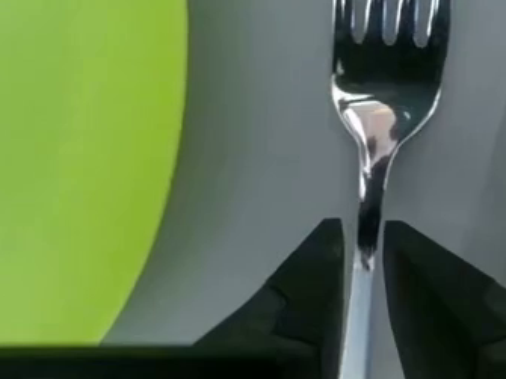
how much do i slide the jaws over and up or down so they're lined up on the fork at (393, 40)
5 millimeters right and 43 millimeters up in the gripper frame.
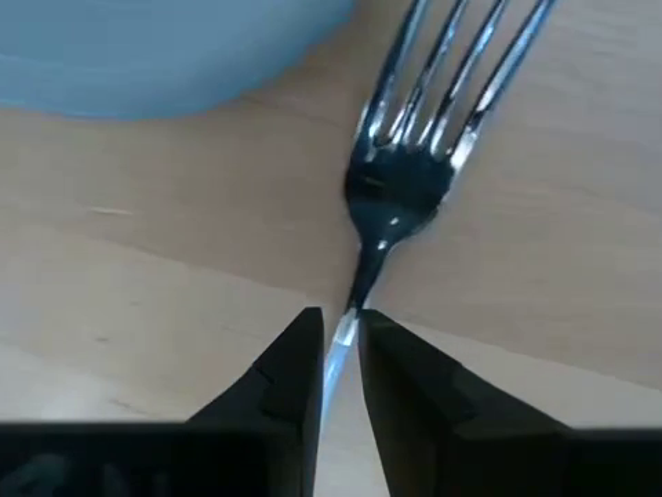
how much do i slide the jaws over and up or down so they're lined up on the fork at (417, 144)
14 millimeters right and 43 millimeters up in the gripper frame.
